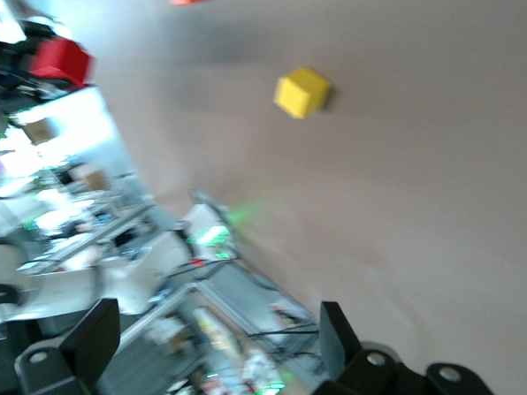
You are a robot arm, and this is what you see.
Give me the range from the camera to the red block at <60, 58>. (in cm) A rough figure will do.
44 centimetres.
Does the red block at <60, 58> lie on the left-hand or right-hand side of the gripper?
Left.
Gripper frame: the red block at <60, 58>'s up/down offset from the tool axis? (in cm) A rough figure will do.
Up: 19 centimetres.
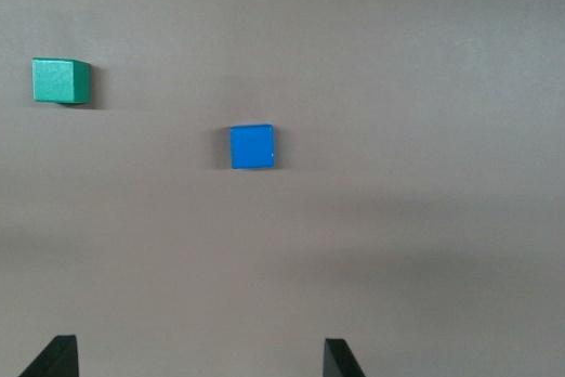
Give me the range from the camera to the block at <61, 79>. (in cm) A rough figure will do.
48 centimetres.
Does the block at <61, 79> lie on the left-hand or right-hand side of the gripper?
Left.
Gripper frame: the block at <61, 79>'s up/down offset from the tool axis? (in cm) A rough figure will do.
Up: 16 centimetres.
